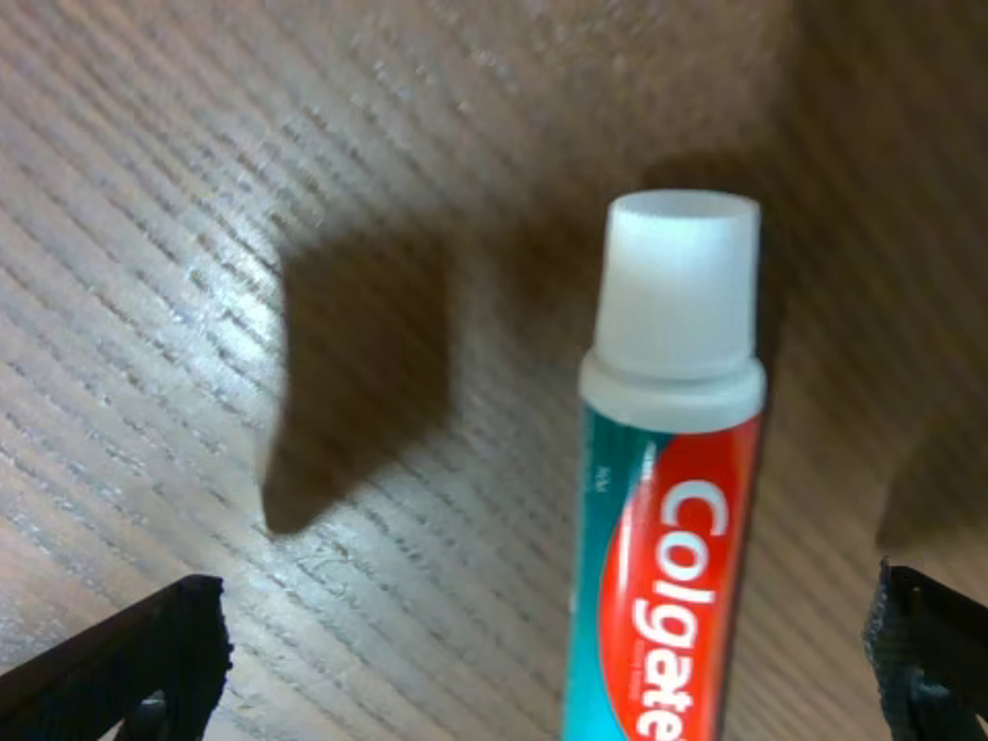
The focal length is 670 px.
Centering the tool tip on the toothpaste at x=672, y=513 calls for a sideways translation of 1.7 centimeters to the right.
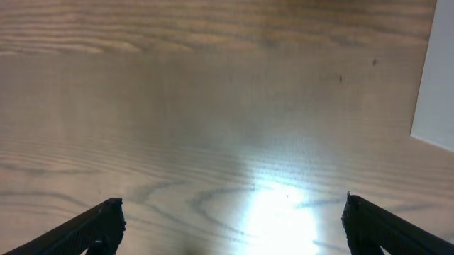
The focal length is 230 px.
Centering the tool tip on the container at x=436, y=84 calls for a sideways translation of 21.7 centimeters to the right.
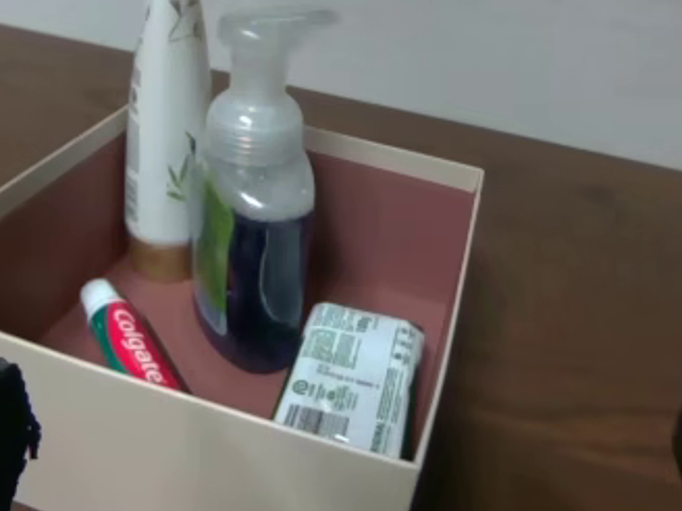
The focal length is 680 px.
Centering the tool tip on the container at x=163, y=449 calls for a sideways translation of 5.4 centimeters to the left.
